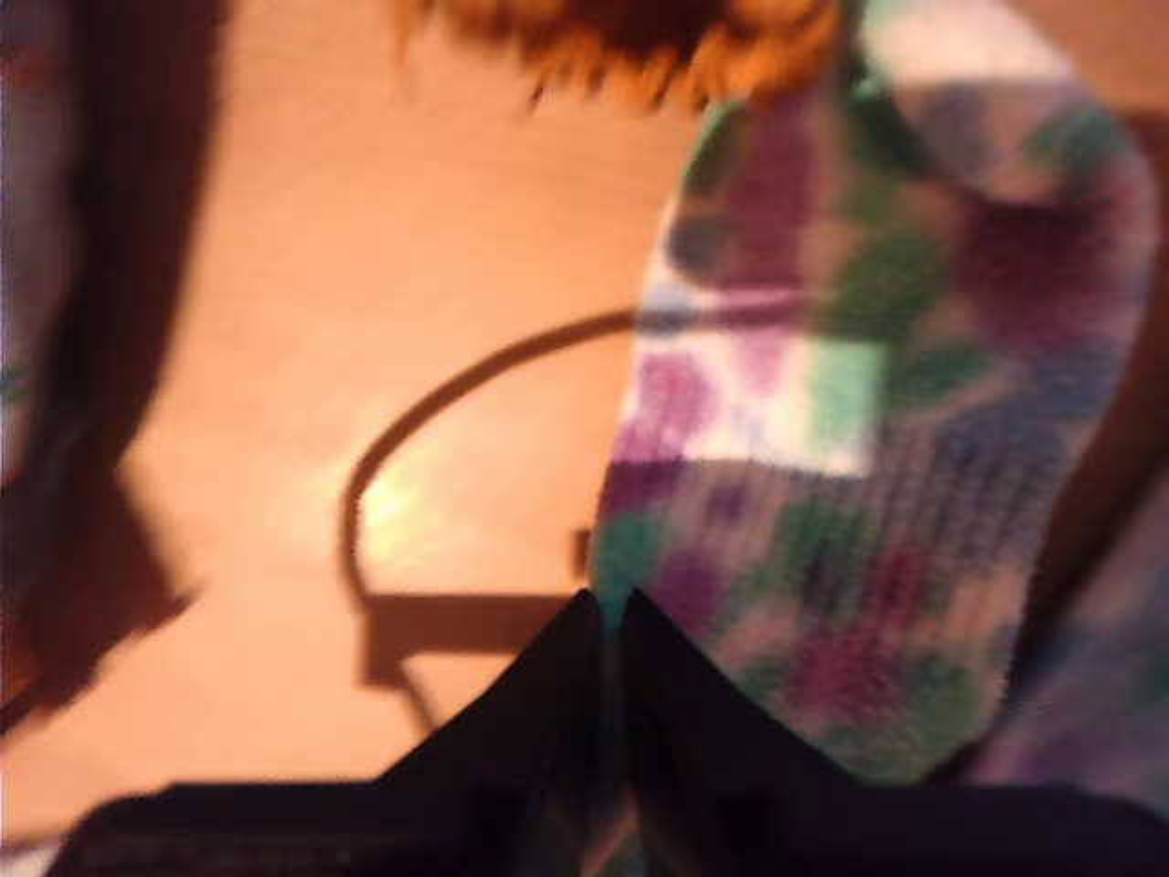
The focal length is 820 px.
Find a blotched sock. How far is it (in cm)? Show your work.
Position in the image: (859, 457)
Endpoints: (643, 281), (1086, 448)
Size in pixels = √((1086 - 643)² + (448 - 281)²) = 473 px
Physical size ≈ 7.6 cm
Distance from the camera = focal length × physical size / size in pixels = 820 × 7.6 / 473 = 13.2 cm
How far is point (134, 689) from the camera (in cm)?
15.9
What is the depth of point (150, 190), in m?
0.150
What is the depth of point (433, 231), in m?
0.148
